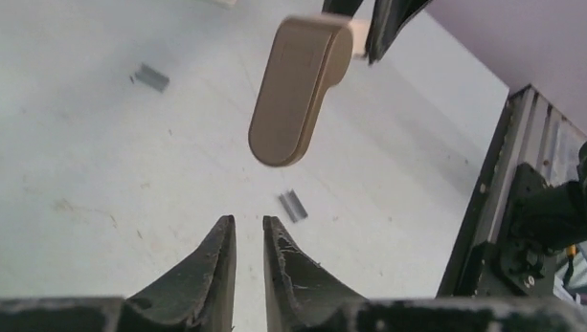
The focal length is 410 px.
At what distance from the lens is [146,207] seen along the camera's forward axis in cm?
27.9

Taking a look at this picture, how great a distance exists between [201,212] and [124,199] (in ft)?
0.185

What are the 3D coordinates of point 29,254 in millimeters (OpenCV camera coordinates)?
(-156, 53, 227)

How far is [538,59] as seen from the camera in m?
0.693

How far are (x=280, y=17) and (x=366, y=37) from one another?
292 millimetres

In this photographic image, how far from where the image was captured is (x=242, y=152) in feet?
1.138

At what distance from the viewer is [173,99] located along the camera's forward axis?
338 mm

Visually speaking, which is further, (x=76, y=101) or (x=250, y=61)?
(x=250, y=61)

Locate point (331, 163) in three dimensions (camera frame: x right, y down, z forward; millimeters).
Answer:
(35, -3, 394)

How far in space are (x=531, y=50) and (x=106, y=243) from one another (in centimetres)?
69.8

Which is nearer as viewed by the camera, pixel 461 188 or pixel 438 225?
pixel 438 225

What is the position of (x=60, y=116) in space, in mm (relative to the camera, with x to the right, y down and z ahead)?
(-167, -36, 279)

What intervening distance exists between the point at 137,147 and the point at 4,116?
9.0 centimetres

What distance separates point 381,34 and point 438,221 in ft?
0.902

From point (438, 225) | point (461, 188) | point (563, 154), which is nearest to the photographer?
point (438, 225)

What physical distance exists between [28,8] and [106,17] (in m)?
0.061

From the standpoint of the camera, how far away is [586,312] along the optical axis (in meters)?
0.474

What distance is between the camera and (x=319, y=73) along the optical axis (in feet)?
0.553

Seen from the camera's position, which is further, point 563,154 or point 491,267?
point 563,154

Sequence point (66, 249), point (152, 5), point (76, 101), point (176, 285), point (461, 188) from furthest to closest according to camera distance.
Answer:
point (461, 188) → point (152, 5) → point (76, 101) → point (66, 249) → point (176, 285)

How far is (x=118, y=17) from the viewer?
0.351 m

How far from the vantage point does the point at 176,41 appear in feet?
1.219

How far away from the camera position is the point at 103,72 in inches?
12.44
